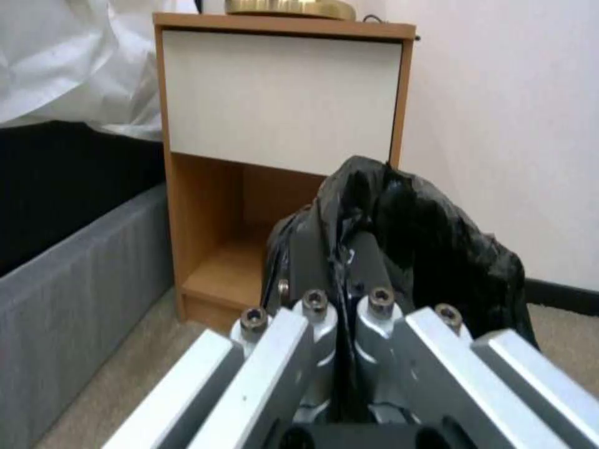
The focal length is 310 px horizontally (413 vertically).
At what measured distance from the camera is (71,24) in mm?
344

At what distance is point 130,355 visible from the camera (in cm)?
56.0

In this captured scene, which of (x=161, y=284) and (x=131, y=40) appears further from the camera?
(x=161, y=284)

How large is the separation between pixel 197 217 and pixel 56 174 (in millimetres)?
248

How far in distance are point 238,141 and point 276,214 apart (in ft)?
1.25

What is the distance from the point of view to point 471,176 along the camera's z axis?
2.375 ft

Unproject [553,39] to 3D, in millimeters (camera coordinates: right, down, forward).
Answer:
(517, -282, 611)

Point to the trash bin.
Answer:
(431, 249)

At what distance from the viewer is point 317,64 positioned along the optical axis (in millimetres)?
427

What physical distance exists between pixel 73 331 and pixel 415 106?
0.75 metres

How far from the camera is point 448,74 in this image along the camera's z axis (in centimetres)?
67.9

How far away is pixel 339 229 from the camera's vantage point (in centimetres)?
12.4

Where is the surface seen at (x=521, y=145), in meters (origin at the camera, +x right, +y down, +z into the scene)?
(0.502, -0.133, 0.677)

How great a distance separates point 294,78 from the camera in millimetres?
441

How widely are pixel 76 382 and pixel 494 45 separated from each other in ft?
3.00

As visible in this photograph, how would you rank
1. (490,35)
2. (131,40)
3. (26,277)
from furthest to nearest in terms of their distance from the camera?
(490,35) > (131,40) > (26,277)

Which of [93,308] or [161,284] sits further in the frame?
[161,284]

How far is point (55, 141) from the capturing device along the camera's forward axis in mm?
436
